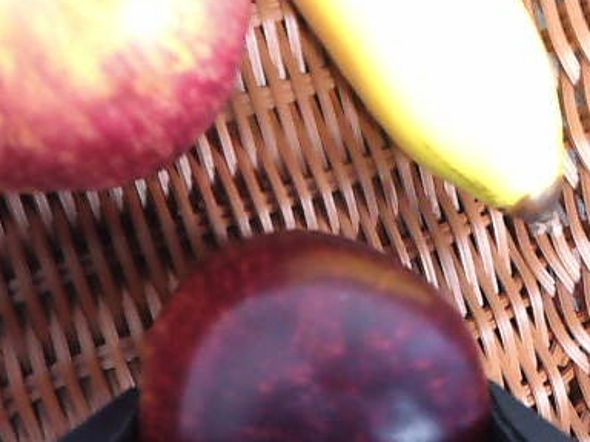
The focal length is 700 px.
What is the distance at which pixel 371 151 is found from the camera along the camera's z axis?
16.5cm

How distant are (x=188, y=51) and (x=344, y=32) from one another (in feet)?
0.137

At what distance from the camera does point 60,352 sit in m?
0.154

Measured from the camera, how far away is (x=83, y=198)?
156 mm

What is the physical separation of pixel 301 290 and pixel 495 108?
0.176 ft

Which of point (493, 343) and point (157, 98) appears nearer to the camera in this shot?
point (157, 98)

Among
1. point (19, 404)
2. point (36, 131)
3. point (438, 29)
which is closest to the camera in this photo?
point (36, 131)

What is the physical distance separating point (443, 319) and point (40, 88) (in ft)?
0.237

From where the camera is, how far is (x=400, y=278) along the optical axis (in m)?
0.122

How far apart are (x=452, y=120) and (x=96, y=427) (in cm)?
8.3

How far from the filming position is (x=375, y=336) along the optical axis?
0.360ft

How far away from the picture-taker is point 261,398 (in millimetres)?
104

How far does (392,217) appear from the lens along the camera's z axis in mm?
166

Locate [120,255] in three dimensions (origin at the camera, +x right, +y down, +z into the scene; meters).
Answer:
(-0.039, 0.008, 0.155)

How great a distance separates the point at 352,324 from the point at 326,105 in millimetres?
68

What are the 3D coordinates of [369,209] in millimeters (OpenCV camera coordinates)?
(18, -3, 164)

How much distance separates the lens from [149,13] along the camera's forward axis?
0.100 meters

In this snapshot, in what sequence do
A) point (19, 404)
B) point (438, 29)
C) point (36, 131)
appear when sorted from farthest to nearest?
1. point (19, 404)
2. point (438, 29)
3. point (36, 131)

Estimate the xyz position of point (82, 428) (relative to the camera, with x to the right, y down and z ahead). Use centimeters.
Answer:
(-3.2, 3.1, 10.5)

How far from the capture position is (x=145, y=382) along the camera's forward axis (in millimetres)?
113

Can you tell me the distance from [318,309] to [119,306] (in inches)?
2.49

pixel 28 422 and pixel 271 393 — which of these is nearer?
pixel 271 393
